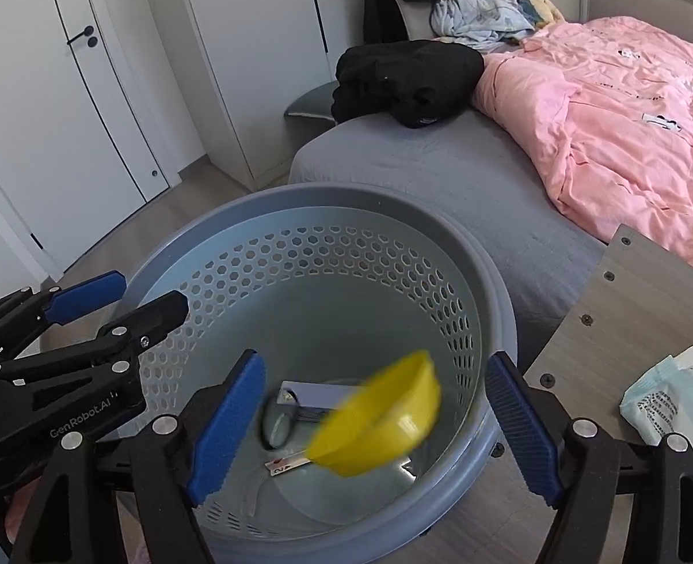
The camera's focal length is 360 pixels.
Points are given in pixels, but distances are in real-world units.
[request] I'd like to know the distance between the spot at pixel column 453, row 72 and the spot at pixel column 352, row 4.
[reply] Estimated: 106.4 cm.
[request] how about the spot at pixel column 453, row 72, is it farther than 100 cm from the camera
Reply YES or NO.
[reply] NO
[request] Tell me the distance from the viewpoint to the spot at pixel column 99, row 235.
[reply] Around 155.3 cm.
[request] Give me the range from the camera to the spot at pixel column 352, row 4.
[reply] Estimated at 119.8 cm.
